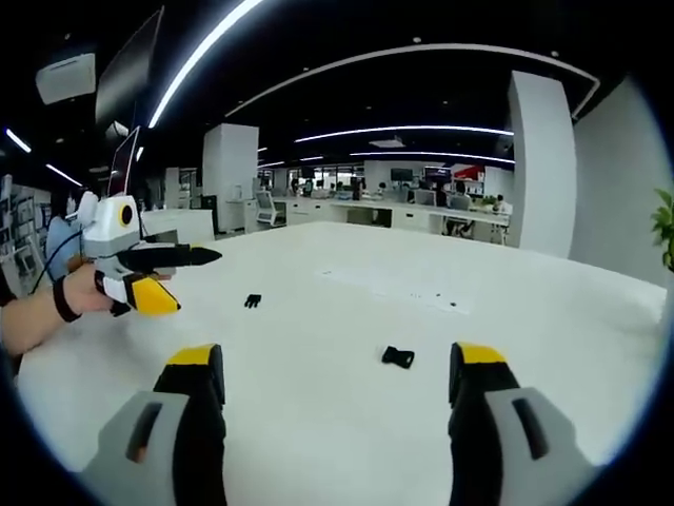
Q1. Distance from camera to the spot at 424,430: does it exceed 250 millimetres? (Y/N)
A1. N

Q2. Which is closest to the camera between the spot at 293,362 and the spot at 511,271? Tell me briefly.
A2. Going with the spot at 293,362.

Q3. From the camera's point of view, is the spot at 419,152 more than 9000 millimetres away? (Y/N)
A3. N

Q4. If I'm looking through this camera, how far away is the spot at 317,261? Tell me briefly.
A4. Around 484 millimetres.

